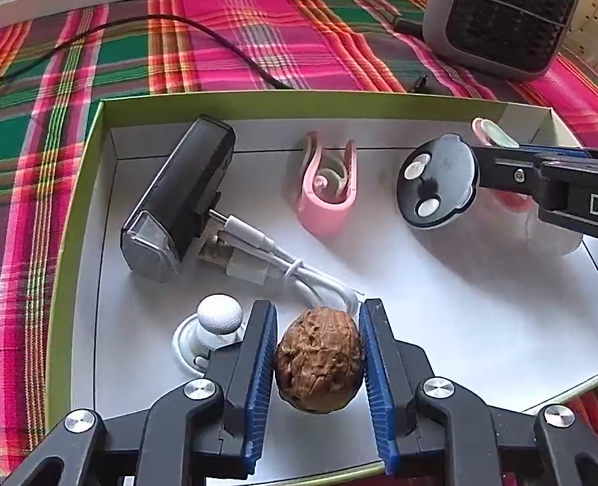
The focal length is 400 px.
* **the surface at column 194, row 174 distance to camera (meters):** 0.140
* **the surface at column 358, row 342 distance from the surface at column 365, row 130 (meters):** 0.114
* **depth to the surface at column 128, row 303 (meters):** 0.136
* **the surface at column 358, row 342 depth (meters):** 0.108
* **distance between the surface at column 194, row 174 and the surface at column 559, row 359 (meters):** 0.168
